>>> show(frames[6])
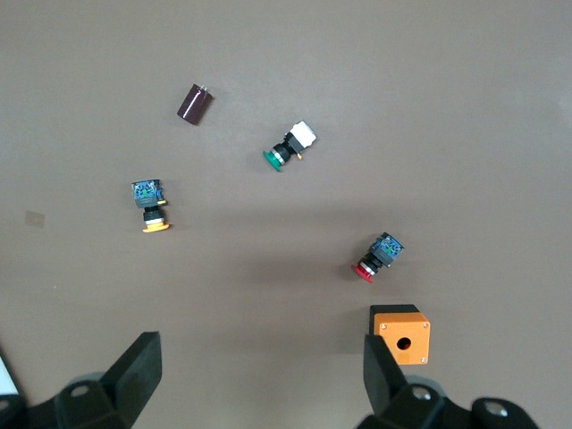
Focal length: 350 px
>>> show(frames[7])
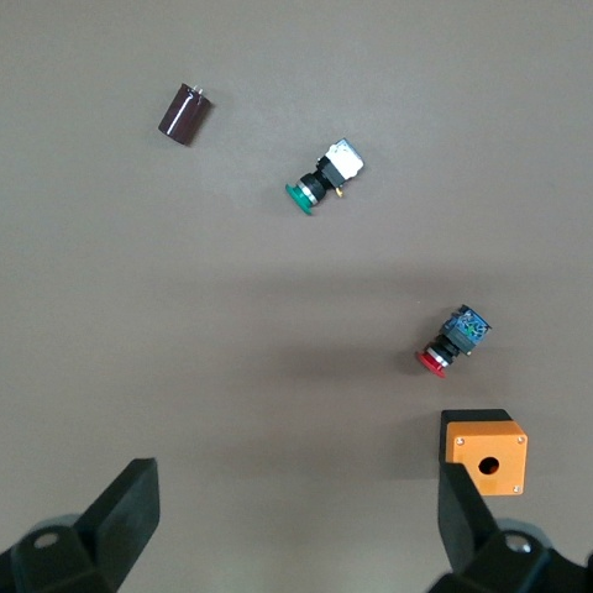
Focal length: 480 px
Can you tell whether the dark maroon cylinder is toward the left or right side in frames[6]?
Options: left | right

left

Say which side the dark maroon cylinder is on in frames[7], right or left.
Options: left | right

left

